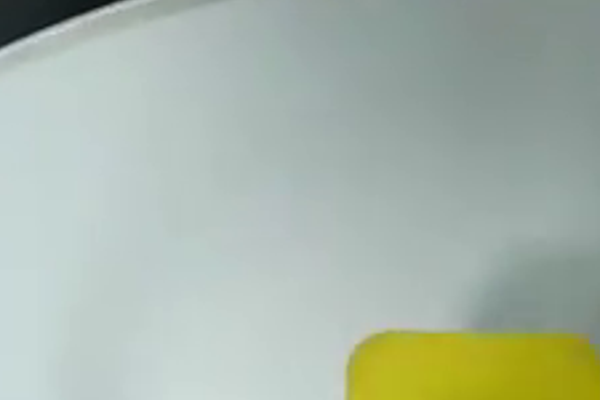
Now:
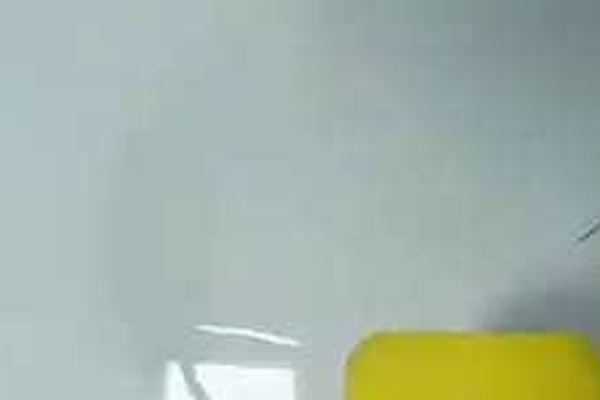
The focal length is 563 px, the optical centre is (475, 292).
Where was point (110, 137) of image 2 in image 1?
out of view
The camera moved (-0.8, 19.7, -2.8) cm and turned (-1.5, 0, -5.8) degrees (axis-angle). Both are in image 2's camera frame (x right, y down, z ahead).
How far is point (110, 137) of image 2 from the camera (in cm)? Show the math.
In image 1: out of view, so can't triangulate
Estimated depth ≈ 18.2 cm
